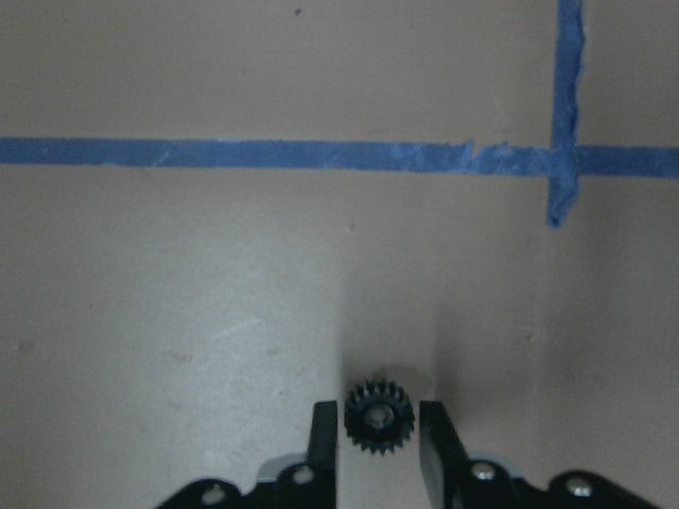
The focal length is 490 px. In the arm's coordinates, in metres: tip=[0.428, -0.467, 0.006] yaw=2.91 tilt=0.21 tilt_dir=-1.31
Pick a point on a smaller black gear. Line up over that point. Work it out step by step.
Smaller black gear: pixel (378, 408)
Spot straight below the gripper: (378, 429)
Offset right in the image ≈ 0.000 m
Offset up in the image ≈ 0.006 m
Image right, in the arm's axes = (cos(yaw), sin(yaw)) = (cos(2.91), sin(2.91)) = (-0.973, 0.230)
Image up, in the arm's axes = (-sin(yaw), cos(yaw)) = (-0.230, -0.973)
Move = offset right × image right + offset up × image up = 0.000 × (-0.973, 0.230) + 0.006 × (-0.230, -0.973) = (-0.001, -0.006) m
Goal = tip + move = (0.428, -0.467) + (-0.001, -0.006) = (0.427, -0.473) m
Distance to move = √((-0.001)² + (-0.006)²) = 0.006 m
Lined up before moving (within 0.02 m)? 0.006 < 0.02, so yes
